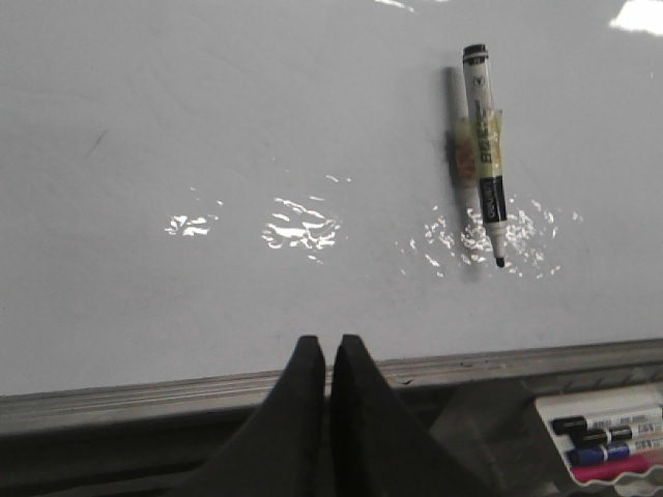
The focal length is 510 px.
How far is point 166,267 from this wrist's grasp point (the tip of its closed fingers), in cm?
17.8

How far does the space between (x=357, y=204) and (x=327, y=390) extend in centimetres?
10.9

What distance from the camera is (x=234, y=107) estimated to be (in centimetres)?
27.9

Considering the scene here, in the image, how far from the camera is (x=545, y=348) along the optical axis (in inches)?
14.27

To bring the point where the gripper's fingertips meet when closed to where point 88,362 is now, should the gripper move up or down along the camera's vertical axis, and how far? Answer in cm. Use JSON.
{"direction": "down", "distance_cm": 3.5}

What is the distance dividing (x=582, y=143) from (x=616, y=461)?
13.05 inches

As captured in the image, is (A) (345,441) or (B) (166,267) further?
(B) (166,267)

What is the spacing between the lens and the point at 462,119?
31.5 centimetres

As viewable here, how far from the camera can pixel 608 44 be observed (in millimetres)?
364

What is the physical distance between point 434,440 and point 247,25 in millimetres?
255

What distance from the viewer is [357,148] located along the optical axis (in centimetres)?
30.5

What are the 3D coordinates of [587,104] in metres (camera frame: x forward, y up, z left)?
(0.361, 0.087, -0.179)

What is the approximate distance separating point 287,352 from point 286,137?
125 millimetres

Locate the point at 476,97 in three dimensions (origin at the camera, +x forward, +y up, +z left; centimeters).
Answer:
(30.2, 7.7, -8.5)

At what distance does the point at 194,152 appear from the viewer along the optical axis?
273 mm

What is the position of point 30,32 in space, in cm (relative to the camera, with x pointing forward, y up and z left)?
(24.4, 9.3, 14.3)

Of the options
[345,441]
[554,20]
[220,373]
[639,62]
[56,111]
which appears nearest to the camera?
[345,441]

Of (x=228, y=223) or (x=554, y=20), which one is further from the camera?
(x=554, y=20)

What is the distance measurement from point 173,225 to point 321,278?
0.293 ft

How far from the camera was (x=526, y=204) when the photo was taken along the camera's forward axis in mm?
349

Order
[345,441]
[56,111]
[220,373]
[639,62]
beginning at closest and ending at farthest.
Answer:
[345,441] < [56,111] < [220,373] < [639,62]

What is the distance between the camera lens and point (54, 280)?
0.253 m

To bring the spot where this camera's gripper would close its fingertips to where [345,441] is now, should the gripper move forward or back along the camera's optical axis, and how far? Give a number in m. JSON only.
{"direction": "back", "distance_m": 0.027}

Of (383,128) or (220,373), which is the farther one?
(383,128)

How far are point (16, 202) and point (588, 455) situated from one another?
52.3 cm

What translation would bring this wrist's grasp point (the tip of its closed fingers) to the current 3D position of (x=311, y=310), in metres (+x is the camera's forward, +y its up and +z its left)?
(0.185, -0.016, 0.012)

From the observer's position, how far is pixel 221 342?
0.284 meters
